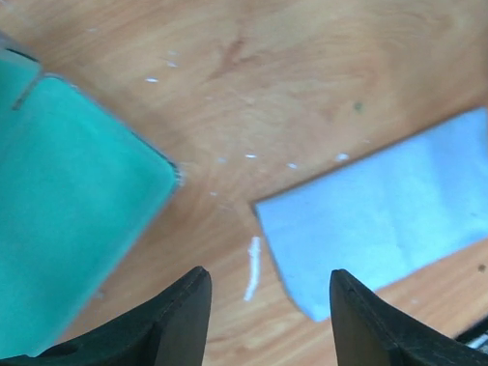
How far are the pincers' tips from the light-blue cloth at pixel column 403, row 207? Answer: 109 mm
